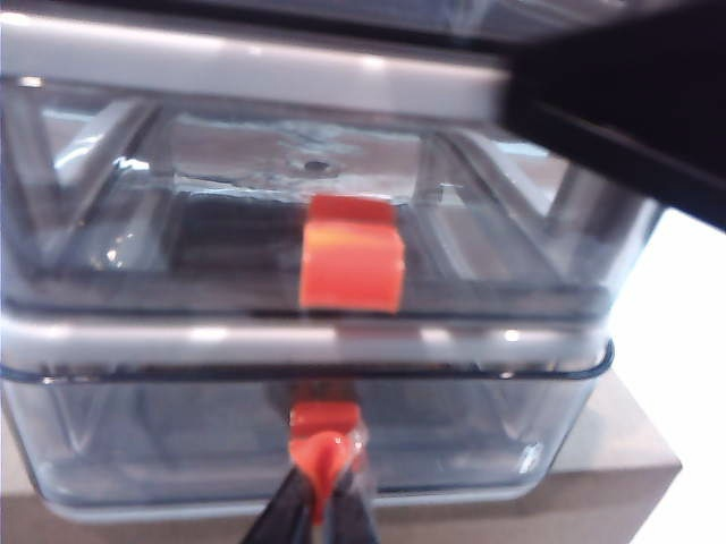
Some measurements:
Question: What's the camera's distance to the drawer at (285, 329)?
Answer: 4.0 inches.

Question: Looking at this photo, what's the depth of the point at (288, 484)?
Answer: 3.4 inches.

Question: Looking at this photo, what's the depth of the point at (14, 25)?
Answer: 2.7 inches.

